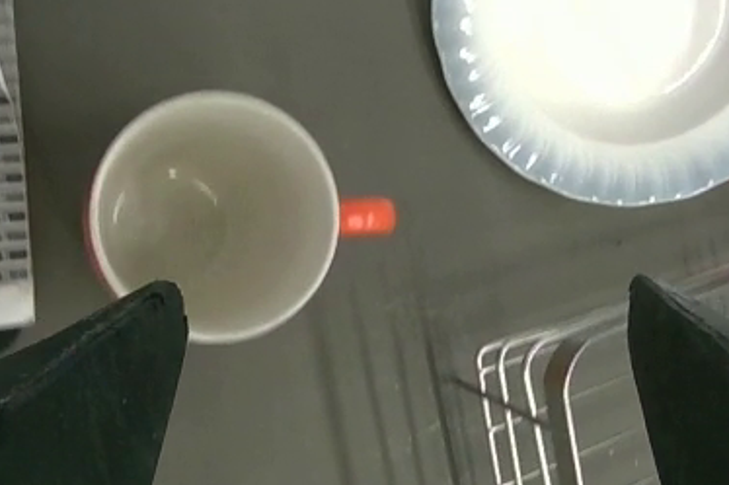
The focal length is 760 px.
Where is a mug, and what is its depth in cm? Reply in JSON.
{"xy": [213, 197], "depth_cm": 34.8}
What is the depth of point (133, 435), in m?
0.122
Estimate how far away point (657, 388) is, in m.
0.129
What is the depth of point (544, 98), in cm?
40.9
